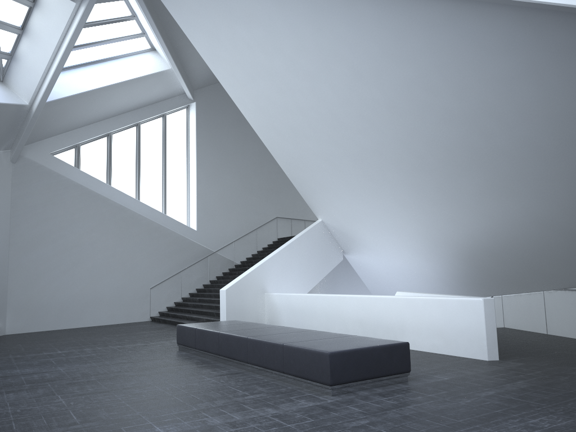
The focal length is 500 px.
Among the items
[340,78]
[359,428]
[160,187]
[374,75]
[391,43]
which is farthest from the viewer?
[160,187]

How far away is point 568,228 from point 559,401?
4857 millimetres

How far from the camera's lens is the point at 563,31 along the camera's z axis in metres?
6.60

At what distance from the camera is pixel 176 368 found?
8912 millimetres

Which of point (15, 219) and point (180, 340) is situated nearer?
point (180, 340)

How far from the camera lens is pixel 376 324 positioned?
11.3m

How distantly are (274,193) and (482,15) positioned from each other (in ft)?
62.8

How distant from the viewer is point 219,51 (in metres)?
13.5

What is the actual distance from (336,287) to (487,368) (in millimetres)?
18647

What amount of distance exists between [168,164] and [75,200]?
16.1 feet

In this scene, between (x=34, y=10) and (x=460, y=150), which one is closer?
(x=460, y=150)

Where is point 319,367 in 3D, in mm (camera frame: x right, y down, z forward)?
(429, 2037, 6728)

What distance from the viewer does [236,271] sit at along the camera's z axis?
21.5m

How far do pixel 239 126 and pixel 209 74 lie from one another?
3.13 metres

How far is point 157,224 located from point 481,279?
41.4 ft

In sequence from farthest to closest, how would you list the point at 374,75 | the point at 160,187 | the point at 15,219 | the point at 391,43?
1. the point at 160,187
2. the point at 15,219
3. the point at 374,75
4. the point at 391,43

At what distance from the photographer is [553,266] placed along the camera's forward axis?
1122cm

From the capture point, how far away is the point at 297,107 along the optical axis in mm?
13127

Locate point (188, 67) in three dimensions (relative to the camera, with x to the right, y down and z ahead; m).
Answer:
(-4.07, -6.08, 20.46)

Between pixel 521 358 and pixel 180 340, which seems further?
pixel 180 340

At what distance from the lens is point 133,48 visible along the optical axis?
1861 cm

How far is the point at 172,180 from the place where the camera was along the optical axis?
21974mm

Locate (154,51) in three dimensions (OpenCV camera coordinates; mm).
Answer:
(-5238, -6451, 19558)
